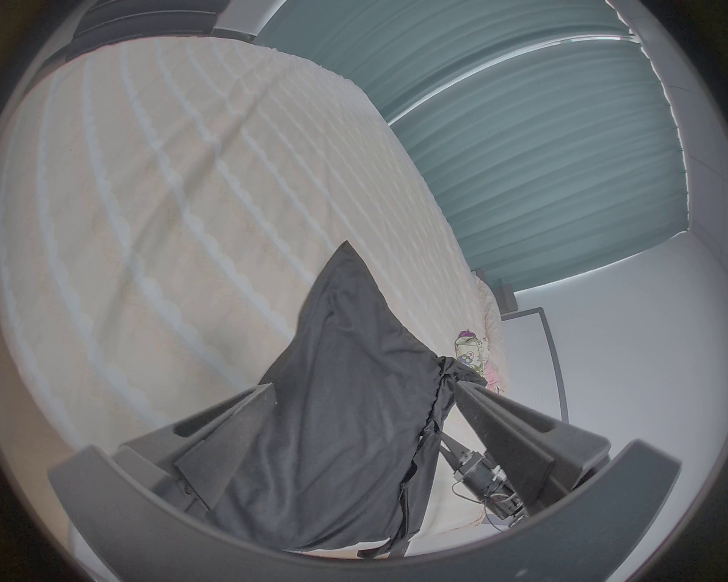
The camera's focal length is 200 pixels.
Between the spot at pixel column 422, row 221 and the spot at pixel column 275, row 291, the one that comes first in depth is the spot at pixel column 275, row 291.
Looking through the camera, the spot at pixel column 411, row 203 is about 70.3cm away.
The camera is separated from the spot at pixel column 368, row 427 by 26.5cm.
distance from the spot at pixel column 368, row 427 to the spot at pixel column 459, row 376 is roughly 34.7cm
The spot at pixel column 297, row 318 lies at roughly 23.8cm from the camera.
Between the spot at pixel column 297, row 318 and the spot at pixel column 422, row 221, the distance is 66.6cm.
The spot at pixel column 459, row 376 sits 49.0cm from the camera.
